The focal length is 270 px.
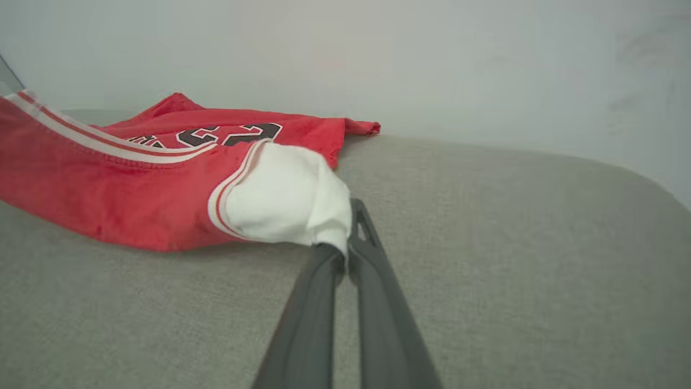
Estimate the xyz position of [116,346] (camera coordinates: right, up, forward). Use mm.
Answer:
(-147, -100, 160)

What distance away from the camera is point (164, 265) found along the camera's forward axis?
7.97 inches

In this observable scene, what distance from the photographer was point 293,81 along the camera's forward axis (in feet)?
1.626

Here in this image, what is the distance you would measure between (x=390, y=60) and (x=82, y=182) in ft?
1.407

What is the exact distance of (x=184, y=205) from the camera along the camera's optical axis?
0.184m

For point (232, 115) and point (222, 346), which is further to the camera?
point (232, 115)

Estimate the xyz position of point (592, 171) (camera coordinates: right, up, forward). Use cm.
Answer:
(32.0, 2.6, 32.8)

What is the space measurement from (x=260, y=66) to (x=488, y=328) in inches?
20.52

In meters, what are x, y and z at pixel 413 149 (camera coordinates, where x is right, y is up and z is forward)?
(0.089, 0.054, 0.342)

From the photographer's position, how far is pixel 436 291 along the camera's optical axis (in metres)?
0.191

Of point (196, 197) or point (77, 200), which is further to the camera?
point (77, 200)

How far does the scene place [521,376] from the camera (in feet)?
0.500

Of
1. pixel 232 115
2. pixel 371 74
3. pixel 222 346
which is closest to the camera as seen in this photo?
pixel 222 346

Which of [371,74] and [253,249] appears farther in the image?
[371,74]

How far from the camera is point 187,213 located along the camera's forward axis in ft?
0.592

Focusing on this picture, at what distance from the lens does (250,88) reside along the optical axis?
0.523 m

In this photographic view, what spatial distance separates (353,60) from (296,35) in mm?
106

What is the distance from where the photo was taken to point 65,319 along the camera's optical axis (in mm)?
171

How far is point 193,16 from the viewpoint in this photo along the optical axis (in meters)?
0.456

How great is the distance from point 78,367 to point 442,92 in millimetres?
529

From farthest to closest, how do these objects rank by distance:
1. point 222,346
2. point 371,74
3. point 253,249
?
1. point 371,74
2. point 253,249
3. point 222,346

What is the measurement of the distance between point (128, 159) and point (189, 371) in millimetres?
180

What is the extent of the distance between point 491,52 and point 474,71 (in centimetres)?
3.4
